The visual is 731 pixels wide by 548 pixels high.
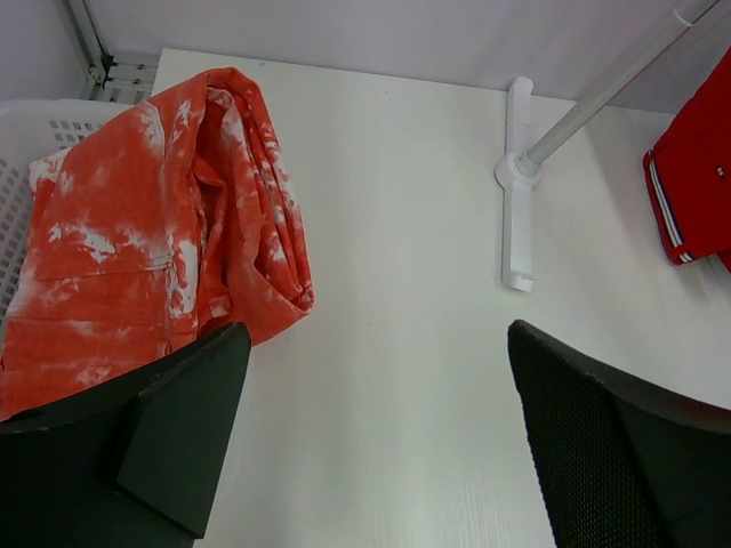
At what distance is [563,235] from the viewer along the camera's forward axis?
1.927ft

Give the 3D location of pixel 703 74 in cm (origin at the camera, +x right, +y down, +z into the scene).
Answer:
(52.5, -31.7, 69.8)

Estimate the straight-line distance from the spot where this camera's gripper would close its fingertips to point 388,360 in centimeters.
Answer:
32.2

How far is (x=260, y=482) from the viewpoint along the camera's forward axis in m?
0.390

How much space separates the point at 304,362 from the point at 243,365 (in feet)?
1.006

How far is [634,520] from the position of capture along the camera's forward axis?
2.96 inches

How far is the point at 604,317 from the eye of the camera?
53.9 cm

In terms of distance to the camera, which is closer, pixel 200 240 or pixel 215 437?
pixel 215 437

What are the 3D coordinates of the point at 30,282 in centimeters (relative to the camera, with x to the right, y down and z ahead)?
(-29.8, 0.7, 38.5)

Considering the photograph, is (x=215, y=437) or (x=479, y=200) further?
(x=479, y=200)

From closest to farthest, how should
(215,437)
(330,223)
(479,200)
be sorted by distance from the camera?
(215,437), (330,223), (479,200)

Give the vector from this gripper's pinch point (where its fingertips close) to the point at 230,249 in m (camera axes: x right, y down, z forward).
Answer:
(-0.109, -0.039, 0.193)

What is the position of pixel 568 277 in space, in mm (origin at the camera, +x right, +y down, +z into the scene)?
(246, 4, 556)

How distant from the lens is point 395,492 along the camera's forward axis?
0.406 meters

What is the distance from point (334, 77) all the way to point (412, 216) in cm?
25.5

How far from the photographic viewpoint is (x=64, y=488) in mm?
65

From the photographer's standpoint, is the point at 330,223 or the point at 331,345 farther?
the point at 330,223

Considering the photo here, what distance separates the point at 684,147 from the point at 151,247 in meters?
0.670

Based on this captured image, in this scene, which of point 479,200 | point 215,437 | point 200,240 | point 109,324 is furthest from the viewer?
point 479,200

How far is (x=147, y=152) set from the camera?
1.158ft

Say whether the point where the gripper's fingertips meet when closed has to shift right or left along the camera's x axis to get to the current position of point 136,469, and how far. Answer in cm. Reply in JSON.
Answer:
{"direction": "left", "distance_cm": 4.5}

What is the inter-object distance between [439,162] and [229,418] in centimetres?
52.9

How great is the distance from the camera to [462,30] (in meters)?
0.609

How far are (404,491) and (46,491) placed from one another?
0.393 m

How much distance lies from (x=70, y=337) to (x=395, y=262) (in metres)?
0.325

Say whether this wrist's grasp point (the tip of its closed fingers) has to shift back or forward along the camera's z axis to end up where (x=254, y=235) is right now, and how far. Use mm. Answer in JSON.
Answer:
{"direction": "forward", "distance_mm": 167}

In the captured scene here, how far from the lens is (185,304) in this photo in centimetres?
32.4
